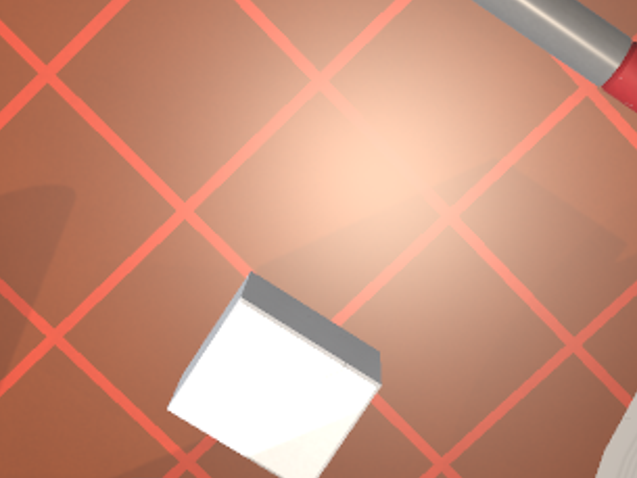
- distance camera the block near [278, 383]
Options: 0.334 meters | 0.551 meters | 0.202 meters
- 0.202 meters
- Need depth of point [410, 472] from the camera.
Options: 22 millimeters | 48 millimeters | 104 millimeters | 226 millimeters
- 226 millimeters
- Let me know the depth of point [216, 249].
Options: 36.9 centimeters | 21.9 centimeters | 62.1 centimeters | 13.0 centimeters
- 21.9 centimeters
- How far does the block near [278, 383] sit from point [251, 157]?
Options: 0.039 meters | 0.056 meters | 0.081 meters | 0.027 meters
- 0.039 meters
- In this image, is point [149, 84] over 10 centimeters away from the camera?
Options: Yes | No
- Yes
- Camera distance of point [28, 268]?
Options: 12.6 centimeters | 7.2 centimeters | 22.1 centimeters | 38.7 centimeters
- 22.1 centimeters
